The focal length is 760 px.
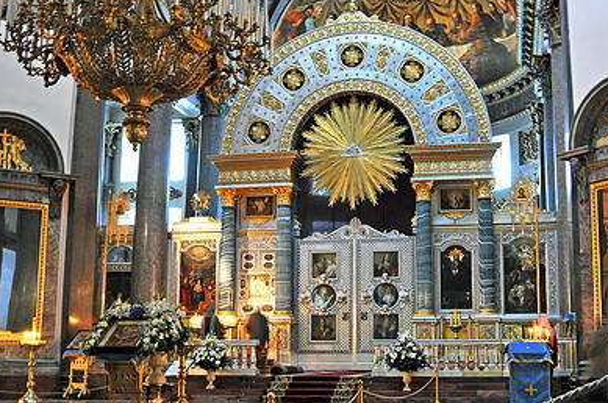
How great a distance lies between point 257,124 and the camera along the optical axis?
22044 millimetres

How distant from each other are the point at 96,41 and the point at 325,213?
13400 mm

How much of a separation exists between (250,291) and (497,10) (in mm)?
13379

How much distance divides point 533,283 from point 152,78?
44.8 feet

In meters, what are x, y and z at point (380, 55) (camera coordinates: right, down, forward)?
(2.20, -4.17, 21.77)

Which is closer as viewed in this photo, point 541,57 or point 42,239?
point 42,239

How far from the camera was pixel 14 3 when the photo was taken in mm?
9470

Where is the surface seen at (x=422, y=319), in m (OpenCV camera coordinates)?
(3.09, 3.06, 19.59)

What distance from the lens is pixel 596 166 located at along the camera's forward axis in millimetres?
11806

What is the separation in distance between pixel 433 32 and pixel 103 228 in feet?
44.1

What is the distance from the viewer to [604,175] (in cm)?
1164

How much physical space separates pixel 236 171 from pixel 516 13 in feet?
37.3

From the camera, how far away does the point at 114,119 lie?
1149 inches

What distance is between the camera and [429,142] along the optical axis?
2096cm

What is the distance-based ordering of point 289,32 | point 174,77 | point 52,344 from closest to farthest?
point 174,77 → point 52,344 → point 289,32

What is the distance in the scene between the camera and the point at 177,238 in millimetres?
22787

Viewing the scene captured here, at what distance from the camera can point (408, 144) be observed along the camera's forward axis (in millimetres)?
21597

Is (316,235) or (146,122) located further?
(316,235)

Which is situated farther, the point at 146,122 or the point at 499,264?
the point at 499,264

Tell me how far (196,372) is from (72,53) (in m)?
9.05

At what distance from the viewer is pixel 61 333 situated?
15645 millimetres

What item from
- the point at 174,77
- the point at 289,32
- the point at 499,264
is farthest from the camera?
the point at 289,32

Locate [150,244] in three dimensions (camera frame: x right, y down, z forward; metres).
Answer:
(-3.50, 0.99, 17.87)
